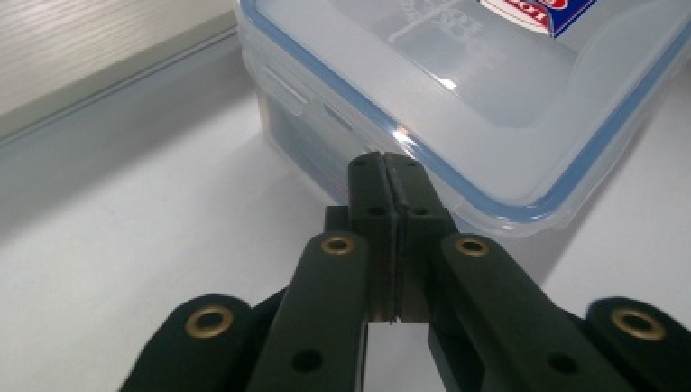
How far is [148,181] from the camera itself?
0.536ft

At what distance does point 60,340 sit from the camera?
0.424ft

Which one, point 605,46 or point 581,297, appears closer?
point 605,46

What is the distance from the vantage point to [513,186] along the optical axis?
4.03 inches

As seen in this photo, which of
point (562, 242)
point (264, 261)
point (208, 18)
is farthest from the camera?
point (208, 18)

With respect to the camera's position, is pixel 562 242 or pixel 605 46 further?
pixel 562 242

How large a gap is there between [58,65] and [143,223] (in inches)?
3.22

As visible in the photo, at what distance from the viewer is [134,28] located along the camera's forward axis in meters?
0.187

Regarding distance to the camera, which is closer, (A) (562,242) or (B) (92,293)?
(B) (92,293)

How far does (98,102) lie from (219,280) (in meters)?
0.105

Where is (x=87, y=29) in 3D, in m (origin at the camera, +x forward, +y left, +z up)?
(0.183, 0.120, 0.077)

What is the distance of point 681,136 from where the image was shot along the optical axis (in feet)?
0.721

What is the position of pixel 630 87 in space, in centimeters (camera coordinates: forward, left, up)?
(12.7, -9.5, 3.6)

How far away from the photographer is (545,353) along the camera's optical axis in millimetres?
50

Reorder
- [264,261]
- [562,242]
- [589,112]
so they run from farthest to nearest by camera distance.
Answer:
[562,242], [264,261], [589,112]

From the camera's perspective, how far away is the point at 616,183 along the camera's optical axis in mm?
195

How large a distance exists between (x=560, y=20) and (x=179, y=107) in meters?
0.166

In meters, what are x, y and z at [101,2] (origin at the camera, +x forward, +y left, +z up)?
(0.194, 0.120, 0.095)

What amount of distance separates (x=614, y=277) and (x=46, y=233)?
232 mm

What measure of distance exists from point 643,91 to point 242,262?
0.153 m

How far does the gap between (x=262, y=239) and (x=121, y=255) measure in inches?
2.03

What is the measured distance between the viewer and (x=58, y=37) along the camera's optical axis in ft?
0.585

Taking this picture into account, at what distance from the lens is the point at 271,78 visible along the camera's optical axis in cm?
12.9
